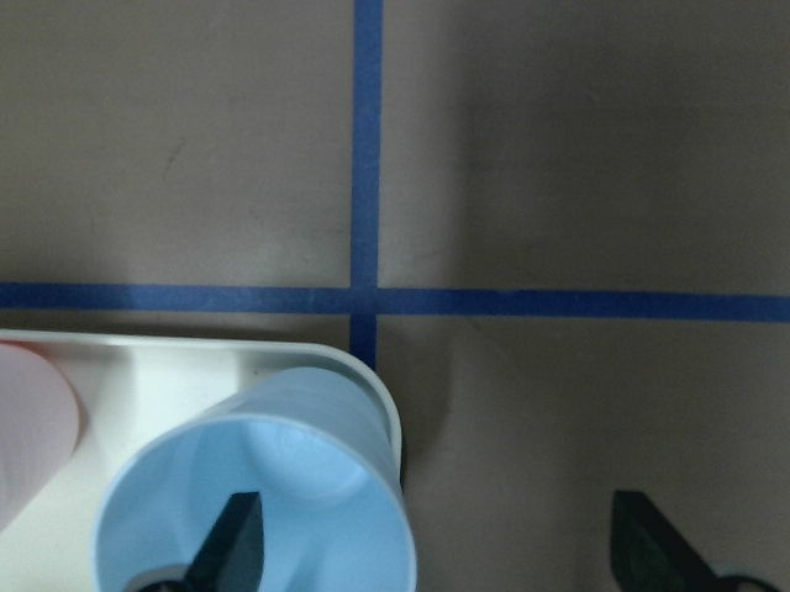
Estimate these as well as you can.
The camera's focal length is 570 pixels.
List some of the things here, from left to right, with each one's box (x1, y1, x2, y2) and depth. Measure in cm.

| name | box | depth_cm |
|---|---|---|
| white tray | [0, 329, 401, 592] | 21.4 |
| pink cup | [0, 344, 79, 530] | 18.7 |

